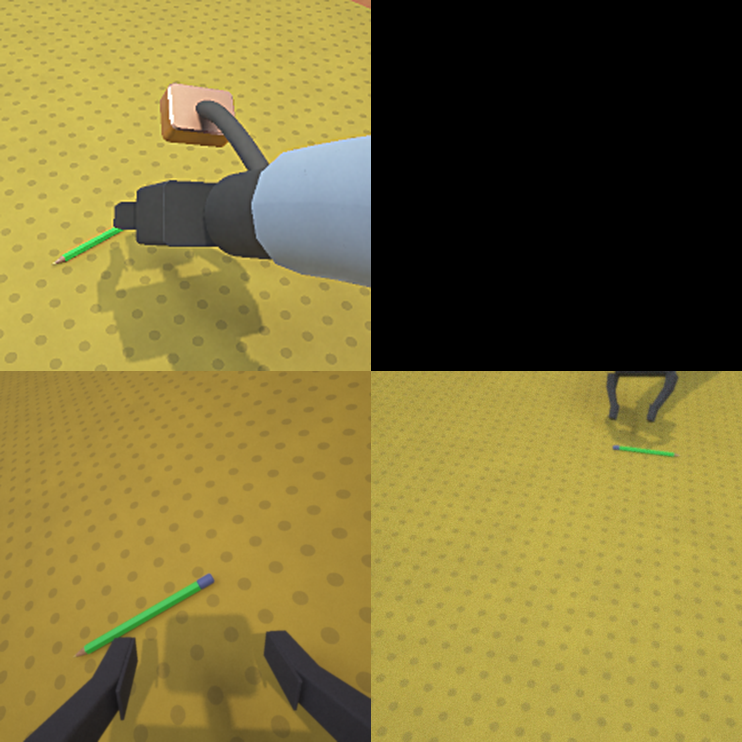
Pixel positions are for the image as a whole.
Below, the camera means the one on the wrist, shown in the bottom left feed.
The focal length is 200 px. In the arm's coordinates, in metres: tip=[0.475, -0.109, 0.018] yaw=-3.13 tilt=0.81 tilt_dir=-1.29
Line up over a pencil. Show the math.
Pencil: pixel (146, 614)
Where the gripper would land if lowered vertically: (212, 649)
Error right in the image ≈ -0.046 m
Error up in the image ≈ 0.026 m
Image right, in the arm's axes = (cos(yaw), sin(yaw)) = (cos(-3.13), sin(-3.13)) = (-1.000, -0.012)
Image up, in the arm's axes = (-sin(yaw), cos(yaw)) = (0.012, -1.000)
Move = error right * image right + error up * image up = -0.046 * (-1.000, -0.012) + 0.026 * (0.012, -1.000) = (0.046, -0.025) m
Target = tip + move = (0.475, -0.109) + (0.046, -0.025) = (0.521, -0.134) m
Distance to move = sqrt(0.046^2 + (-0.025)^2) = 0.052 m
Lined up before the move (within 0.02 m)? 0.052 >= 0.02, so no
